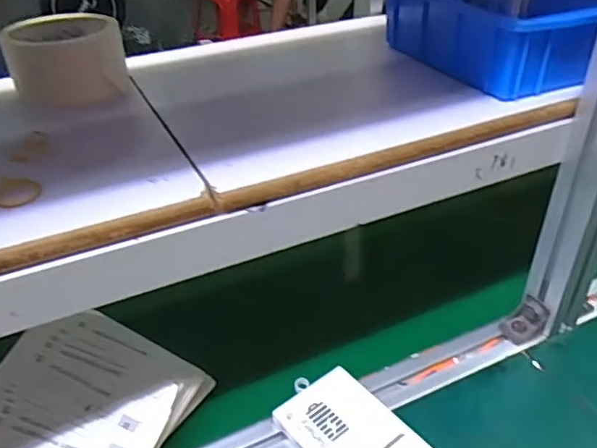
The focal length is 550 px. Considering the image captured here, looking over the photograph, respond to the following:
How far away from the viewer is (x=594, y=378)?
49.7cm

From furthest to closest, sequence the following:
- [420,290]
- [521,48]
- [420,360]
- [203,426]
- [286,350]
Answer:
[420,290], [286,350], [420,360], [203,426], [521,48]

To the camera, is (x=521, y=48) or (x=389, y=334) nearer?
(x=521, y=48)

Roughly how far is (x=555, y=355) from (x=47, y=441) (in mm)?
447

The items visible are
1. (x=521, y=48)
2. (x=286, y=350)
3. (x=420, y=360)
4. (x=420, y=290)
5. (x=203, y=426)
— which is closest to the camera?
(x=521, y=48)

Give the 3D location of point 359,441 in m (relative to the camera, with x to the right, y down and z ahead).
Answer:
(0.049, 0.174, 0.440)

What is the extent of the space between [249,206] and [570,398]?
0.355 metres

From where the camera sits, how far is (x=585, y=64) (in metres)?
0.427

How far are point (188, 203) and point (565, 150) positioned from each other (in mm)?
320

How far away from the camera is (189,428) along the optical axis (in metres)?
0.471

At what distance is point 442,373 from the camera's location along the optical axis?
515 millimetres

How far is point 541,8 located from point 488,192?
368 millimetres

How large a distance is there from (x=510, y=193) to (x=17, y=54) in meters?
0.680

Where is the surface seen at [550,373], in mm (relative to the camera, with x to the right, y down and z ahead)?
(232, 137, 506)

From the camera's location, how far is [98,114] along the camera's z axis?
1.672ft

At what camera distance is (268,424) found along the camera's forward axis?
1.556 feet

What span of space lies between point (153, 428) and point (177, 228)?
0.583 ft

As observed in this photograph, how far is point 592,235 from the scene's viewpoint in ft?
1.575

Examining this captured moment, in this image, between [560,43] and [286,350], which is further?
[286,350]

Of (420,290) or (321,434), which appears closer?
(321,434)

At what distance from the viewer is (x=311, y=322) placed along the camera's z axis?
0.666m

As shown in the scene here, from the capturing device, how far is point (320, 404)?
466mm

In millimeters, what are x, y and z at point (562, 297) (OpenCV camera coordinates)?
(247, 69, 517)
